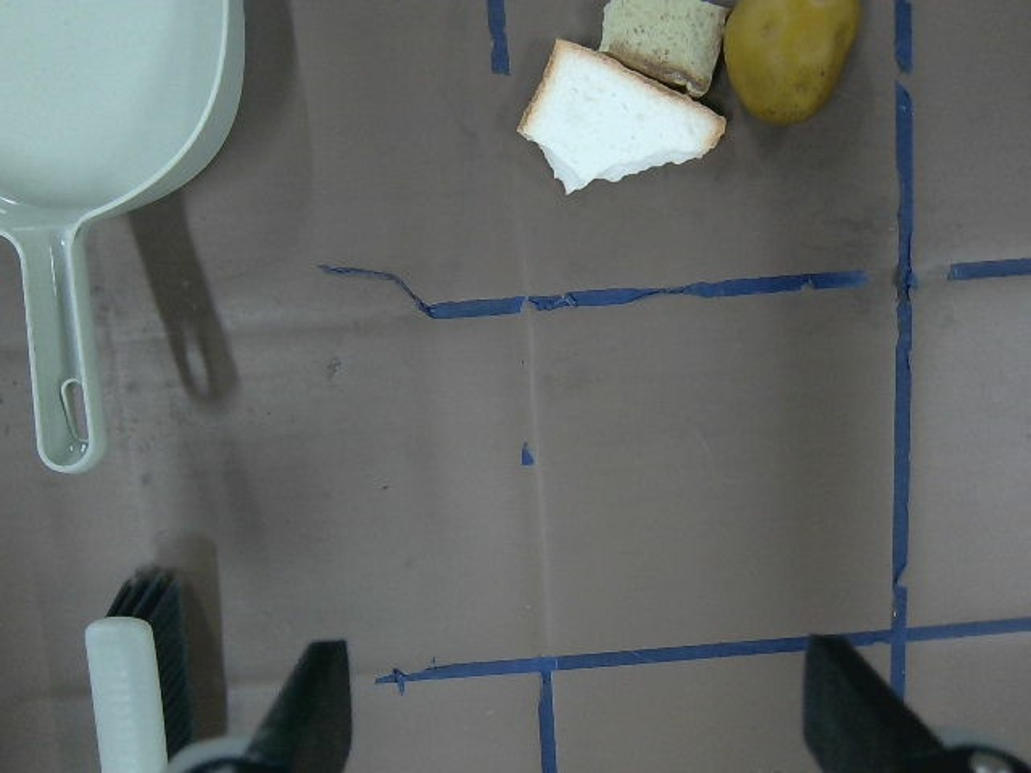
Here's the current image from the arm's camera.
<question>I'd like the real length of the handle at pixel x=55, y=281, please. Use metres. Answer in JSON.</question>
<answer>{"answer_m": 0.129}</answer>
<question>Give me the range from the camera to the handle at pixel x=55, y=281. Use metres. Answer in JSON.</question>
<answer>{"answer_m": 0.387}</answer>
